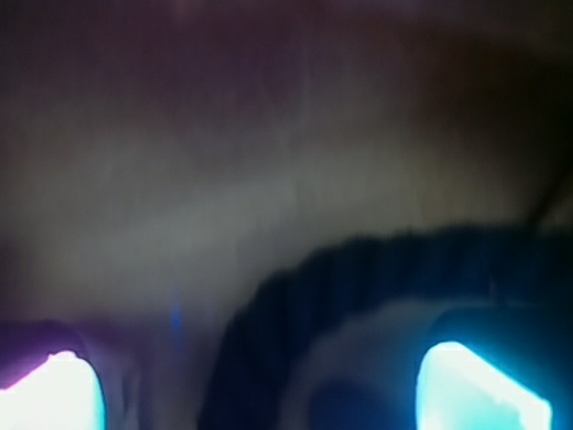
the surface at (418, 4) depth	12.2 cm.
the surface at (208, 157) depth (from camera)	11.3 cm.
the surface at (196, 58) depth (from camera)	11.4 cm.
